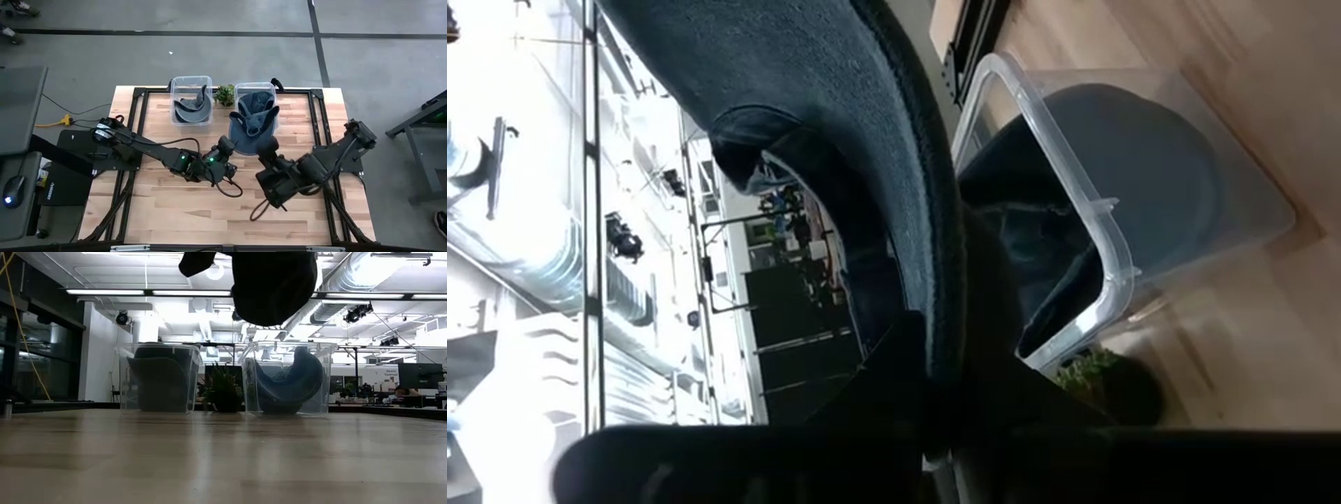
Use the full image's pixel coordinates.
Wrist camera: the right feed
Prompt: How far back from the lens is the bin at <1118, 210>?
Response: 0.24 meters

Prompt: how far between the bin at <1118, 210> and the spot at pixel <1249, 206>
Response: 0.12 meters

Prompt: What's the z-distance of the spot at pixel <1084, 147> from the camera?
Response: 0.25 meters

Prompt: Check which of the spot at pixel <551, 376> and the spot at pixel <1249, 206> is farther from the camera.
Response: The spot at pixel <551, 376>

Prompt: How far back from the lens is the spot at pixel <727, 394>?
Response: 4.09 meters

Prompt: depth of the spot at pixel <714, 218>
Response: 4.21 meters

